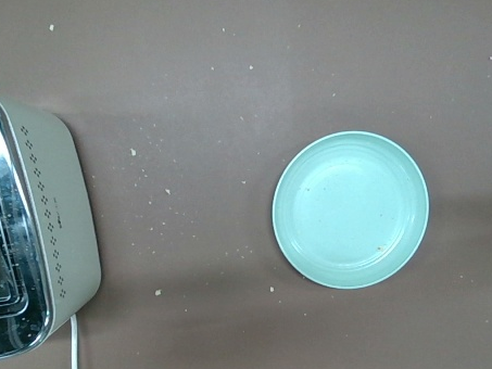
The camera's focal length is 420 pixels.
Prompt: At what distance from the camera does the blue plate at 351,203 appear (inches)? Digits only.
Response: 21.4

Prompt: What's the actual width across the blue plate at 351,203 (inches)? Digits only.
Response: 7.8

